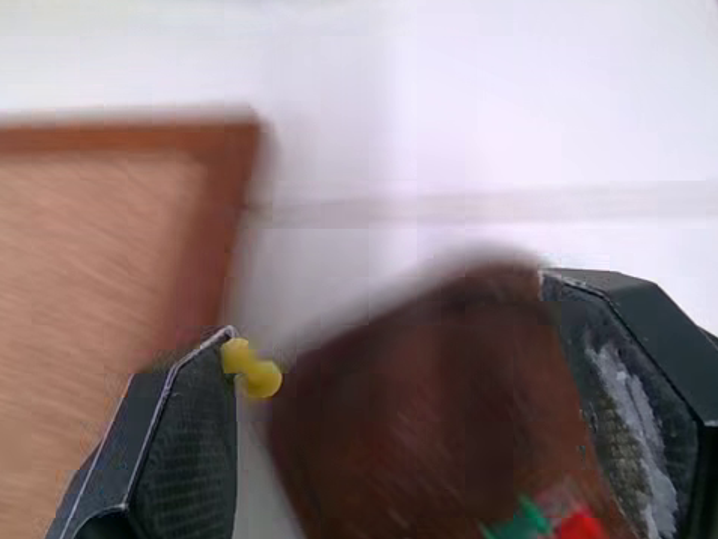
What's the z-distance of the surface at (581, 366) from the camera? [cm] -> Its depth is about 8.5 centimetres.
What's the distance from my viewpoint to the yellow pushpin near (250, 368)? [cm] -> Around 10.1 centimetres.
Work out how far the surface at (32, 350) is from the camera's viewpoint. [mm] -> Somewhere near 149 millimetres.
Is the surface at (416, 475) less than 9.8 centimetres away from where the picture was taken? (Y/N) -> N
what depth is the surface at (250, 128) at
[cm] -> Looks like 19.9 centimetres.
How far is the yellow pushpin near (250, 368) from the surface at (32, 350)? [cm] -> approx 8.3 centimetres
